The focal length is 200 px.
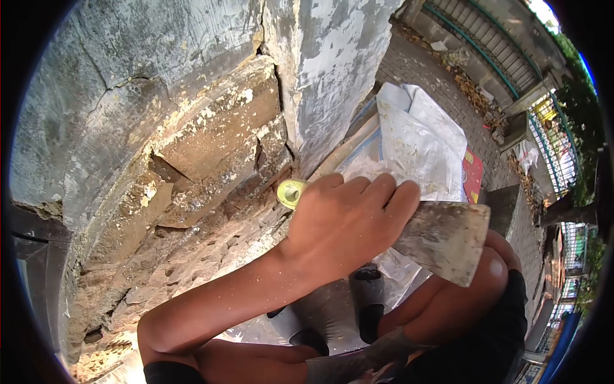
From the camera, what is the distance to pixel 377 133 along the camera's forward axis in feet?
1.915

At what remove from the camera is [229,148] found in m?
0.231

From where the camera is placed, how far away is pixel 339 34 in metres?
0.156

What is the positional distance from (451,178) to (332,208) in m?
0.684

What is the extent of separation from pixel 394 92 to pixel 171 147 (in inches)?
32.99

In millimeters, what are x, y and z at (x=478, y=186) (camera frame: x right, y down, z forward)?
(774, -27, 665)

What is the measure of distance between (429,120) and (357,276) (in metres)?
0.667

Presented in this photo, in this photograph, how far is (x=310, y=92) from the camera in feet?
0.747

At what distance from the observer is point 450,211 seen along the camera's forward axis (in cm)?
13.7

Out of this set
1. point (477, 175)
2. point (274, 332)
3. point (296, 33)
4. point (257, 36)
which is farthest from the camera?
point (477, 175)

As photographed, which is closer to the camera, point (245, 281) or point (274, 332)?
point (245, 281)

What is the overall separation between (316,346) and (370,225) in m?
0.559

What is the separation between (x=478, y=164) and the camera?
0.683 meters

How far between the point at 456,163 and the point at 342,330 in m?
0.755

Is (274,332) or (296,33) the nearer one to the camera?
(296,33)

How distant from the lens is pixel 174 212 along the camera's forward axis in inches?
9.33

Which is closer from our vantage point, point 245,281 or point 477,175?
point 245,281

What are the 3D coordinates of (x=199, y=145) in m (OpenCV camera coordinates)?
(-0.119, -0.050, 0.183)

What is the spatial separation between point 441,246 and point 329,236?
9.9cm

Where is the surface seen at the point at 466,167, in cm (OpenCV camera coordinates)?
(69.9, -11.1, 67.6)

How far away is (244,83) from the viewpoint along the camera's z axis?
17.1 cm

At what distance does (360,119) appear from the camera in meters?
0.646

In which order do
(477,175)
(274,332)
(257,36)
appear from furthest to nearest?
1. (477,175)
2. (274,332)
3. (257,36)
